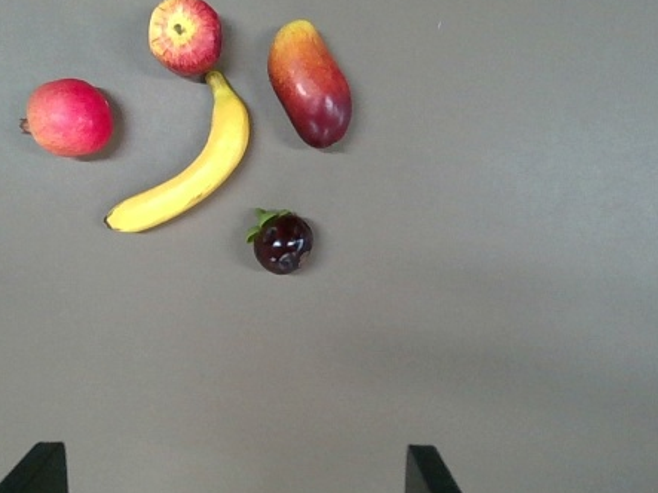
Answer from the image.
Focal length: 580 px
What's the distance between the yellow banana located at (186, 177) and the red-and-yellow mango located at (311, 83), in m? 0.150
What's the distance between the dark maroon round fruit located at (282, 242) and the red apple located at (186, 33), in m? 0.212
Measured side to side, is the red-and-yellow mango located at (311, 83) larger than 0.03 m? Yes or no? yes
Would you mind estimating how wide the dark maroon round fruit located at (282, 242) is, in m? 0.061
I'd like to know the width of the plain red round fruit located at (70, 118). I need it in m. 0.082
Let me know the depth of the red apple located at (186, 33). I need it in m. 0.524
